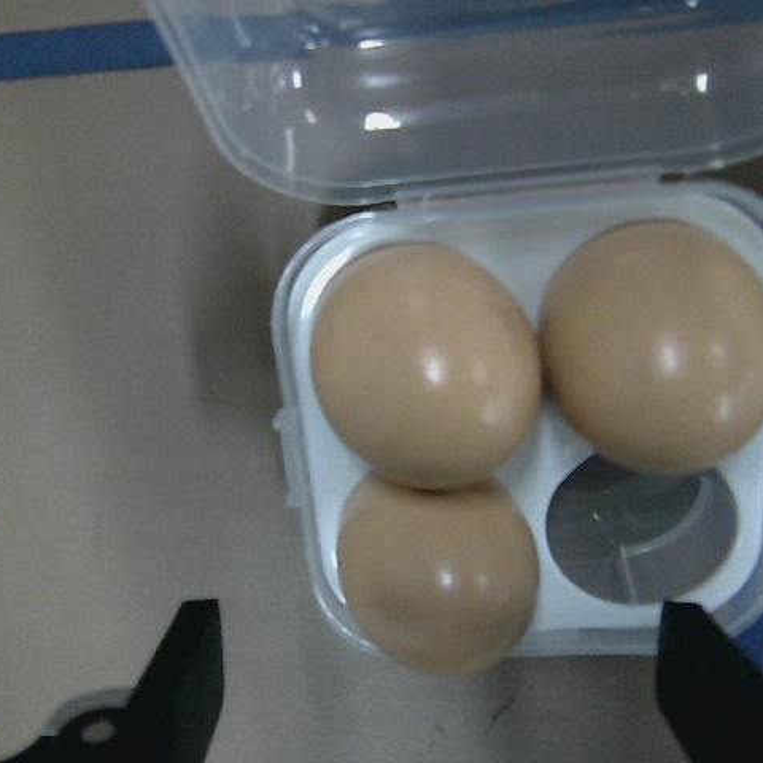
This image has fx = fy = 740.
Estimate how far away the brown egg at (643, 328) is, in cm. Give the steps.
Real span ≈ 4.4 cm
Opposite edges: (571, 256), (751, 436)
Span in pixels = √((751 − 571)² + (436 − 256)²) = 255 px
Distance from the camera = focal length × real span ÷ span in pixels = 740 × 4.4 ÷ 255 = 12.8 cm
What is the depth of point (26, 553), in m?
0.214
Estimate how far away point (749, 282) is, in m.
0.129
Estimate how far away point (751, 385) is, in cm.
12.4
